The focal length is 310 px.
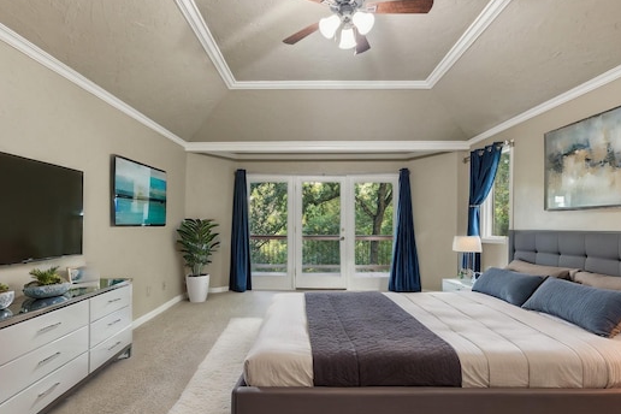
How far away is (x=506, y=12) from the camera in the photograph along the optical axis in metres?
2.67

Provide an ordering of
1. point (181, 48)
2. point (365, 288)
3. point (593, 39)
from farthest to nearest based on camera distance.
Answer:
point (365, 288) > point (181, 48) > point (593, 39)

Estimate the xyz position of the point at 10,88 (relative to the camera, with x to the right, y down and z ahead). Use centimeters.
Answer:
(-206, -81, 210)

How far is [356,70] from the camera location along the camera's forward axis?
146 inches

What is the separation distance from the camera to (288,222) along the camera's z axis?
568 cm

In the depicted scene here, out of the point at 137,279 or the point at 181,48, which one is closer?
the point at 181,48

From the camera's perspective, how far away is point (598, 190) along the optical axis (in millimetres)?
2760

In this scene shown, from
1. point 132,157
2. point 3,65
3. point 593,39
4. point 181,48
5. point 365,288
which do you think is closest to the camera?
point 3,65

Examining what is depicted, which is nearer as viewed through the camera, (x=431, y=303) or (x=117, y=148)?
(x=431, y=303)

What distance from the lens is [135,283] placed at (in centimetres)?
358

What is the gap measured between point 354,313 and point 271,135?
10.4 feet

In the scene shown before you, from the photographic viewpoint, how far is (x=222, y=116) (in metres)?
4.49

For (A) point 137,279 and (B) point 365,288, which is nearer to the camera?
(A) point 137,279

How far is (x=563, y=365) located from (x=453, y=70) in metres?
3.03

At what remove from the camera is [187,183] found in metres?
5.14

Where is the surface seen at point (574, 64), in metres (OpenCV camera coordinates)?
(2.24, -1.20, 2.82)

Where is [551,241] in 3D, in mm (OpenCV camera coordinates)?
(2325, 342, 3112)

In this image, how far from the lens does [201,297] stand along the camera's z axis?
472 cm

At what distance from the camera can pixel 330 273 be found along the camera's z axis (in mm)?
5640

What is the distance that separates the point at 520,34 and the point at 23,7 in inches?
147

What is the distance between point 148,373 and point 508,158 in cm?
469

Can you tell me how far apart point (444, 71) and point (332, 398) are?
3.55 meters

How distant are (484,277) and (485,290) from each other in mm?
179
